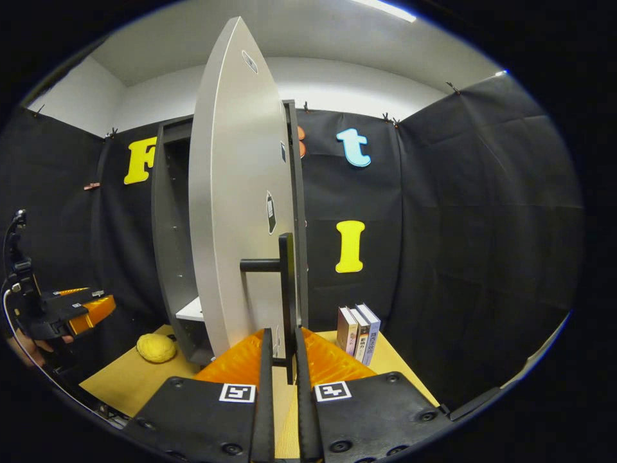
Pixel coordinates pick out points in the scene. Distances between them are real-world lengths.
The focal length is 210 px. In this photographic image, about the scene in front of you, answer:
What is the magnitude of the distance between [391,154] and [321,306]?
1.046 m

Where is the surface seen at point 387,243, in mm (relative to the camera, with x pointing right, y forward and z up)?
(438, 1076, -71)

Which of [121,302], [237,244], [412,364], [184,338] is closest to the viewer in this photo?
[237,244]

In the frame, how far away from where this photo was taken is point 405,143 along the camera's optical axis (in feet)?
3.338

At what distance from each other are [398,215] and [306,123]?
74.7 centimetres

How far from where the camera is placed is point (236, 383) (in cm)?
6.3

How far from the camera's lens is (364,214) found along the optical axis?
1042 millimetres

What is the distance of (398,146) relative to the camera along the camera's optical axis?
106.8 cm

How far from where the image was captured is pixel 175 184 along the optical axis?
45.2 cm

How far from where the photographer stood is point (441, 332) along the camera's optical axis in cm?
72.0

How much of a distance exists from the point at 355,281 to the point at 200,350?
0.829 metres

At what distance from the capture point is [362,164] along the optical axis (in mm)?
1022

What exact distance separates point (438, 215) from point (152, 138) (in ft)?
4.877

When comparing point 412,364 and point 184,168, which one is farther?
point 412,364

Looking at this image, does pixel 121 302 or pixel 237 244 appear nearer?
pixel 237 244

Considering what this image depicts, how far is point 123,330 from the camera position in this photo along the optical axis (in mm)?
630

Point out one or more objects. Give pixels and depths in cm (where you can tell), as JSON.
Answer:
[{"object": "door handle", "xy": [286, 283]}, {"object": "cabinet door", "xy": [236, 193], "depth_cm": 13.4}]

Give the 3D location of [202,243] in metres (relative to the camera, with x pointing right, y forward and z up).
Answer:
(-0.056, 0.100, -0.007)
